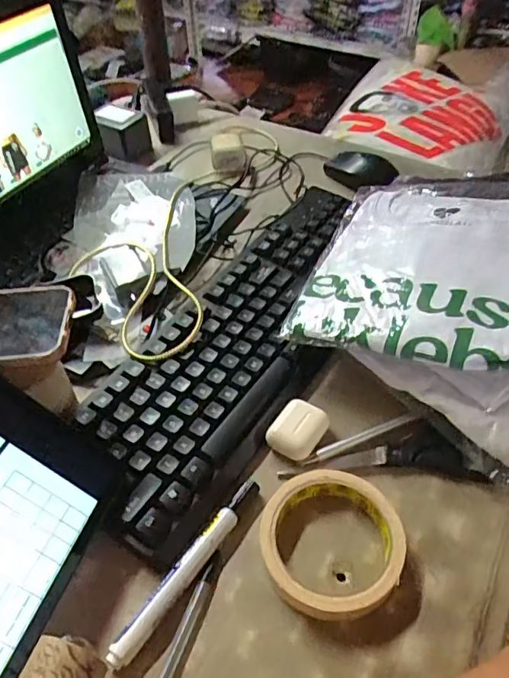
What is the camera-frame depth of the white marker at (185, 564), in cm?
34.6
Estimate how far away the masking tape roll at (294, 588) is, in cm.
35.2
